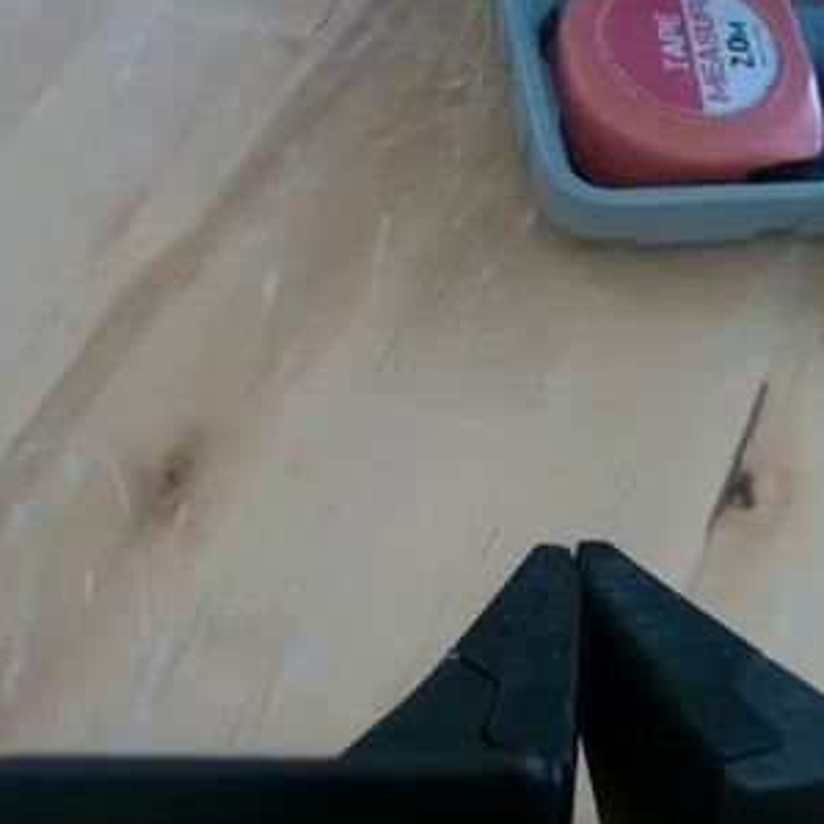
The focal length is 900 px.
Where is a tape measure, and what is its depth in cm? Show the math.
Position in the image: (690, 106)
Endpoints: (558, 84), (807, 57)
Size in pixels = sqrt((807 - 558)^2 + (84 - 57)^2) = 250 px
Real size: about 5.7 cm
Distance = focal length * real size / size in pixels = 900 * 5.7 / 250 = 20.5 cm
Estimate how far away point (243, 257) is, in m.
0.196
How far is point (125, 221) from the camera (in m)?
0.195
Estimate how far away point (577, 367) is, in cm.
19.6
